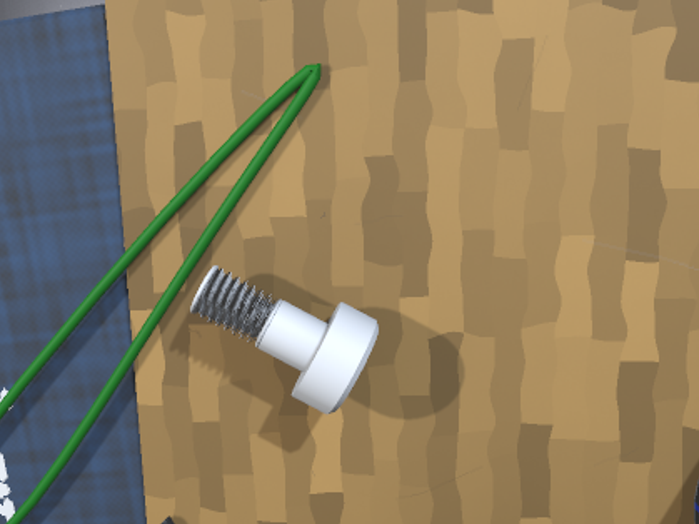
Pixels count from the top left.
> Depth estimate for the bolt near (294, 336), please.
218 millimeters from the camera.
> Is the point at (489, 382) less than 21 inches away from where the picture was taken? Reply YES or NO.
YES
